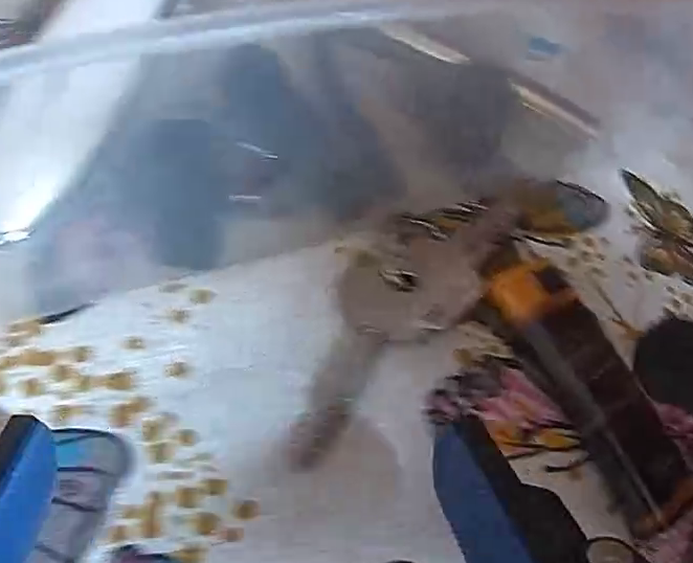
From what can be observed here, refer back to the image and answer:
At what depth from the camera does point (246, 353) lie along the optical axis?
0.140 metres

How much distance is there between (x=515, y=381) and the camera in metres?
0.155

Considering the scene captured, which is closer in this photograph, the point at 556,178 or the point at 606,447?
the point at 606,447

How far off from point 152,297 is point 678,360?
0.113 meters

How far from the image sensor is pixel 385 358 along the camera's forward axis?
14.9 cm

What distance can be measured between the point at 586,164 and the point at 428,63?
0.108 meters

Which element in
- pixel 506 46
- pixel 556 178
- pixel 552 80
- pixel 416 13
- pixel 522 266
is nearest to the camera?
pixel 416 13

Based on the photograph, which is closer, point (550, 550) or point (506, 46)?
point (550, 550)

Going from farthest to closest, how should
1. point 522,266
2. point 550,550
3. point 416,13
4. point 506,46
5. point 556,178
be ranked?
point 556,178 → point 522,266 → point 506,46 → point 416,13 → point 550,550

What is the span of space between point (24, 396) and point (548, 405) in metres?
0.121

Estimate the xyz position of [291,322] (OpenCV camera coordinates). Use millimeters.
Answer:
(-12, 9, 147)

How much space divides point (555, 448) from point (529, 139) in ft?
0.266

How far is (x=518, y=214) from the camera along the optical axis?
0.184 meters

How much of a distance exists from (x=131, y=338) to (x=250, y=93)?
0.061 meters

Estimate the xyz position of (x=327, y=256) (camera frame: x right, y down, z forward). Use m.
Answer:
(-0.005, -0.006, 0.160)

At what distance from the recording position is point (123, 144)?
0.100 m

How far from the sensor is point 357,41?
0.104 meters

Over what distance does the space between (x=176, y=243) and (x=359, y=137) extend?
0.044 m

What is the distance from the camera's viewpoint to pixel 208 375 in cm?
13.5

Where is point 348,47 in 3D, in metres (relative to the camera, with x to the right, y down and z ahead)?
(0.001, -0.039, 0.104)

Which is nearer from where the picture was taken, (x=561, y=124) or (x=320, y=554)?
(x=320, y=554)

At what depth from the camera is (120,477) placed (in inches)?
4.66

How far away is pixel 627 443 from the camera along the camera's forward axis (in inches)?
5.58
